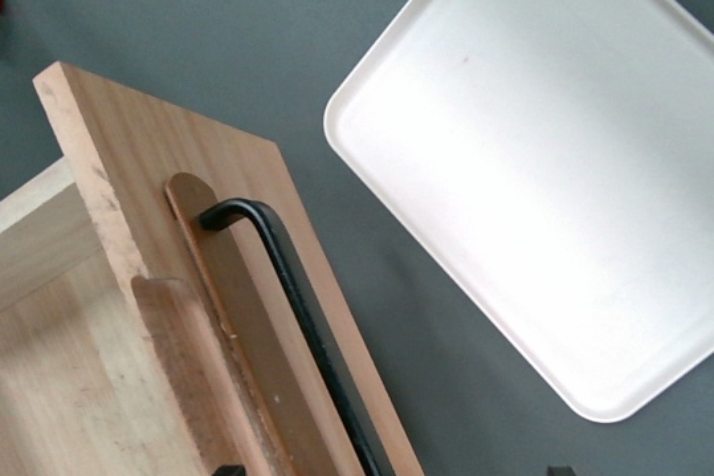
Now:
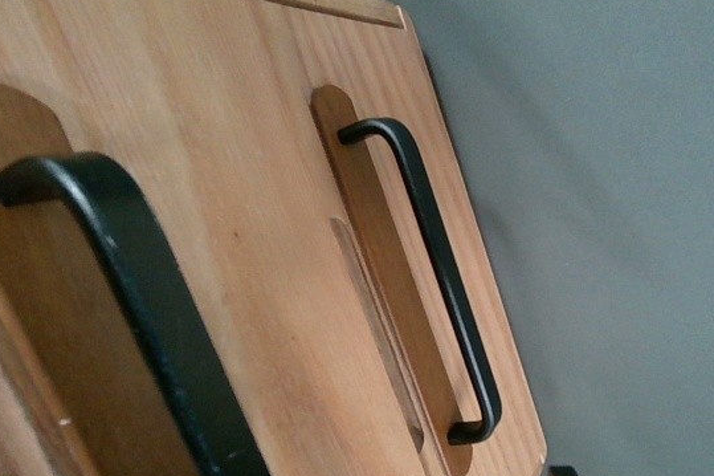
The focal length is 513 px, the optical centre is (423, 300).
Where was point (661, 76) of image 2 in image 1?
hidden
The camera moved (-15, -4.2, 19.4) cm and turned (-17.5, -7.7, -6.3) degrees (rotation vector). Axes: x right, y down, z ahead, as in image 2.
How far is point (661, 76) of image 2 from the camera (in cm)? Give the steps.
In image 1: hidden, so can't triangulate
Estimated depth ≈ 29.2 cm
